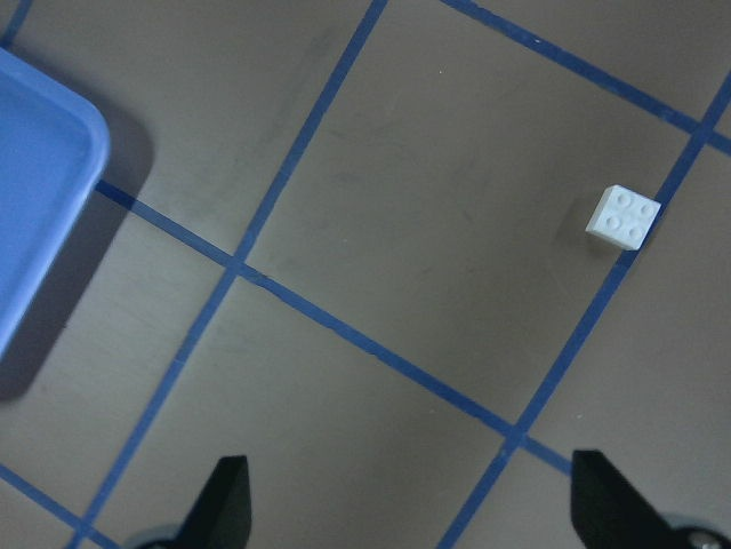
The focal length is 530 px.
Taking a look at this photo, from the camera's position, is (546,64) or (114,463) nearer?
(546,64)

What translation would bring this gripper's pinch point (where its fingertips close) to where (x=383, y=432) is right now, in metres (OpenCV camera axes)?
(-0.001, 0.057, 0.226)

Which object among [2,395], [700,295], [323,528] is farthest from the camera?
[2,395]

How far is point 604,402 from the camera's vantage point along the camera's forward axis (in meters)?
0.367

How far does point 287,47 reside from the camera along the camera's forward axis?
38.5cm

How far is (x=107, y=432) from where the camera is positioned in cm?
41.3

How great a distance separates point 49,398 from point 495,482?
347 millimetres

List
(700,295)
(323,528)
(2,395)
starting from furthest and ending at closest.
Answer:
(2,395) → (323,528) → (700,295)

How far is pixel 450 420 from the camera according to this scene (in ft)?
1.248

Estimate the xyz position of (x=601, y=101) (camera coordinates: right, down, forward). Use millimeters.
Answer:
(158, -118, 360)

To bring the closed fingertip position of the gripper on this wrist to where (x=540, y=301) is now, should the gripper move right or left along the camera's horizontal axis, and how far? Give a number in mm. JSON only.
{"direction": "right", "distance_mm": 109}

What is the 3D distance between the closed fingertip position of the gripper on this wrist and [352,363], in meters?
0.229

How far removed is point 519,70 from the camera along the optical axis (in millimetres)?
366

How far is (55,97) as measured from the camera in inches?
14.68

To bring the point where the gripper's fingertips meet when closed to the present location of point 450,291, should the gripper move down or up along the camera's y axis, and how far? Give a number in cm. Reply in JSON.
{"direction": "up", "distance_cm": 4.6}

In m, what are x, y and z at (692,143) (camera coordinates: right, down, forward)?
(0.217, -0.088, 0.354)

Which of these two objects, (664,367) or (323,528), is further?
(323,528)

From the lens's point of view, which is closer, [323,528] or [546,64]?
[546,64]

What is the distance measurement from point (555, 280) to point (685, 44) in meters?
0.179

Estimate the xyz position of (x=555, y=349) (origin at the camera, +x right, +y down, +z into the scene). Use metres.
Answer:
(0.131, 0.052, 0.370)

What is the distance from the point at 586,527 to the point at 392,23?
0.343 m

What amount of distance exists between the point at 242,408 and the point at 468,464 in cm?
17.1

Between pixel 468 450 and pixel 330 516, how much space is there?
0.374ft

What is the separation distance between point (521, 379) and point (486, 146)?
0.539ft

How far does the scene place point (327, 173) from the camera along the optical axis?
15.15 inches

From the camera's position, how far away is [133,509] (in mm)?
412

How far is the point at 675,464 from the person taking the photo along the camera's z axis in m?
0.362
